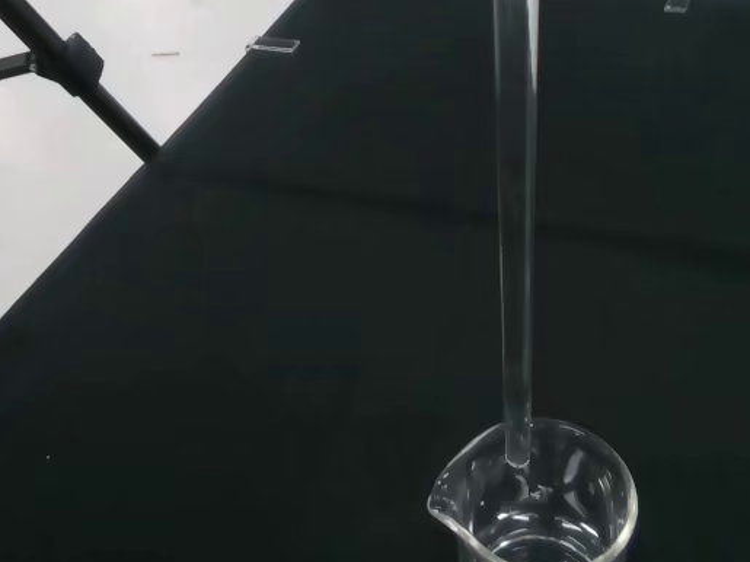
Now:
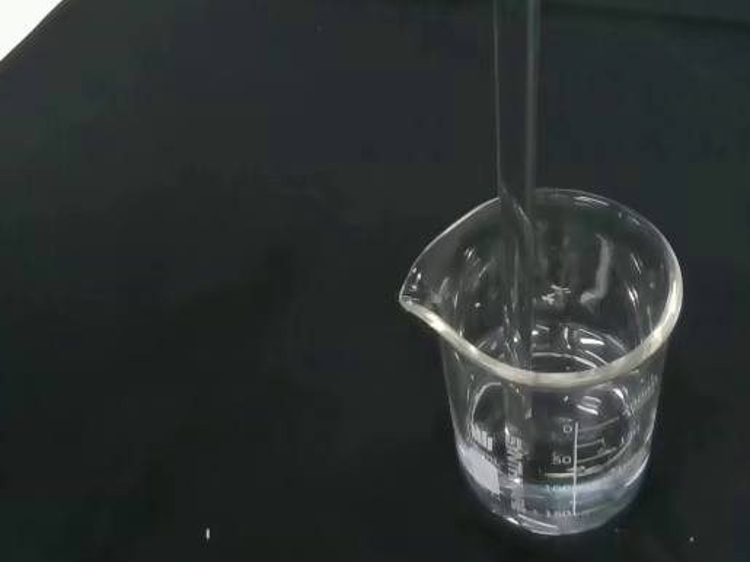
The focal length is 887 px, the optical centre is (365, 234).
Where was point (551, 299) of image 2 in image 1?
[537, 495]
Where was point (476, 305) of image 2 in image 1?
[481, 503]
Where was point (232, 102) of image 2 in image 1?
[256, 302]
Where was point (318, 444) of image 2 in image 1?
out of view
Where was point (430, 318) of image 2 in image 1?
[450, 522]
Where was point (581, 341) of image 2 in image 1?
[562, 526]
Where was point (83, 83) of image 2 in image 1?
[125, 283]
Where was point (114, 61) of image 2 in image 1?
[151, 263]
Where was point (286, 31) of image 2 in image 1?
[299, 237]
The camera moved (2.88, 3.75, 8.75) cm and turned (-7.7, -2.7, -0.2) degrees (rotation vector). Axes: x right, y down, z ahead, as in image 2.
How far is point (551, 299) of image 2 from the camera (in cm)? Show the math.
Match in image 1: (537, 495)
Lens distortion: small
Without the rotation = (537, 495) rotated by (7.7, 2.7, 0.2) degrees = (574, 372)
Parallax in y = 372 − 299 = 73 px
Pixels from centre = 372 − 234 = 138 px
Depth = (focal length × move down − pixels from centre × move ahead) ÷ parallax = (887 × 3.75 − 138 × 8.75) ÷ 73 = (3326.25 − 1207.5) ÷ 73 = 2118.75 ÷ 73 = 29.0 cm
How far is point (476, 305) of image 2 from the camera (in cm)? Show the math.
Match in image 1: (481, 503)
Lens distortion: small
Without the rotation = (481, 503) rotated by (7.7, 2.7, 0.2) degrees = (519, 379)
Parallax in y = 379 − 305 = 74 px
Pixels from centre = 379 − 234 = 145 px
Depth = (focal length × move down − pixels from centre × move ahead) ÷ parallax = (887 × 3.75 − 145 × 8.75) ÷ 74 = (3326.25 − 1268.75) ÷ 74 = 2057.5 ÷ 74 = 27.8 cm
